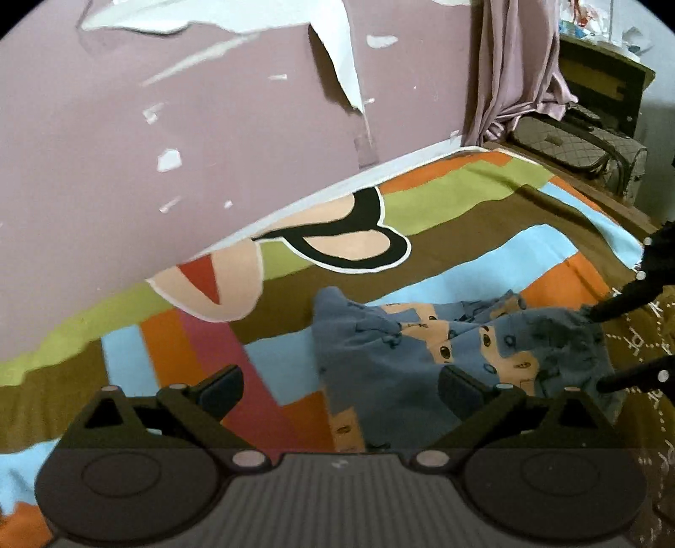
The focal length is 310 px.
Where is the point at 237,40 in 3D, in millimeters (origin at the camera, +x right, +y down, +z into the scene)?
(-113, -270, 247)

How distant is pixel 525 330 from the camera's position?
200 millimetres

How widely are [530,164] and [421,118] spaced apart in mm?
211

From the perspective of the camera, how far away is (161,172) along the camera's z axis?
28.3cm

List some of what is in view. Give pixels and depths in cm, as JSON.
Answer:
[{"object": "curtain", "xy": [514, 63], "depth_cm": 44.3}, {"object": "folded blue pants", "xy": [422, 358], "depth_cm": 18.3}, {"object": "bedspread", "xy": [463, 249], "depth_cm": 33.1}, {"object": "peeling mauve wall", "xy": [168, 105], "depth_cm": 24.6}]

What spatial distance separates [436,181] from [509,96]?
0.343m

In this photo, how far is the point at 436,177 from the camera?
42.2 cm

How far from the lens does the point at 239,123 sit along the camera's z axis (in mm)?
312

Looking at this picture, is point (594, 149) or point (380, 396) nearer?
point (380, 396)

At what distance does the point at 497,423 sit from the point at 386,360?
0.113 m

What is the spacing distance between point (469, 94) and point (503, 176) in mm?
292

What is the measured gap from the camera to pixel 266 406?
8.22 inches

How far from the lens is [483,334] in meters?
0.198

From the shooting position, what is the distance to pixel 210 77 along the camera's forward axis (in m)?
0.257

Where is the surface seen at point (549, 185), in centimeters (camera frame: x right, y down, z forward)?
(32.6, -16.5, 39.7)

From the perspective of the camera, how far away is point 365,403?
0.551ft

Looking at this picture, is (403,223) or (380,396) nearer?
(380,396)

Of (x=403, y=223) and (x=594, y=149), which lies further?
(x=594, y=149)
